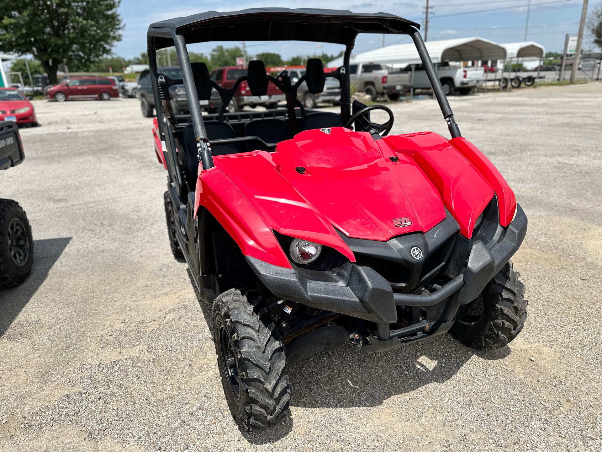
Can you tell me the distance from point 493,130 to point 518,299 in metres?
9.68

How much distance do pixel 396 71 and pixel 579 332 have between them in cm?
2071

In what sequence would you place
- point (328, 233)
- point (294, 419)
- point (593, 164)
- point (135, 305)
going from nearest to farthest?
point (328, 233) < point (294, 419) < point (135, 305) < point (593, 164)

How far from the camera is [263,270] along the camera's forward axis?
1.96m

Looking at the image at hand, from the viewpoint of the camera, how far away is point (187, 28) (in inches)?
103

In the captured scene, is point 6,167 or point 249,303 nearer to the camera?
point 249,303

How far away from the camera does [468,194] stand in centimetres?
242

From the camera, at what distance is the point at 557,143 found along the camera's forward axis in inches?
371

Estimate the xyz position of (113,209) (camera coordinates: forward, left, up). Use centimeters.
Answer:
(622, 254, 23)

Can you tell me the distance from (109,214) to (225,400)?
415 cm

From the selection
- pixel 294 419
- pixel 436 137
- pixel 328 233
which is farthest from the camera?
pixel 436 137

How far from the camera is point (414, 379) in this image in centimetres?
273

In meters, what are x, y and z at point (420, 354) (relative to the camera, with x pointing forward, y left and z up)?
(2.95, -0.77, -0.82)

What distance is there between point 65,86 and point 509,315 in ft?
95.9

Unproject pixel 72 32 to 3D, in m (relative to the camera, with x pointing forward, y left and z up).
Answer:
(35.38, 17.56, 14.86)

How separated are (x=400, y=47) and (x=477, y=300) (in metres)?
27.2

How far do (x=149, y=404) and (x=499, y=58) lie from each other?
1165 inches

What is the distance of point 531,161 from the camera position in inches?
312

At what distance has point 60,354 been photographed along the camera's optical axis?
3086 mm

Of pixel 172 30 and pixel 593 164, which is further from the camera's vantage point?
pixel 593 164

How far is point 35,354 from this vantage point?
3104mm

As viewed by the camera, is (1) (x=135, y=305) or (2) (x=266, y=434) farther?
(1) (x=135, y=305)

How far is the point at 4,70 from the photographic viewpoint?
2205cm
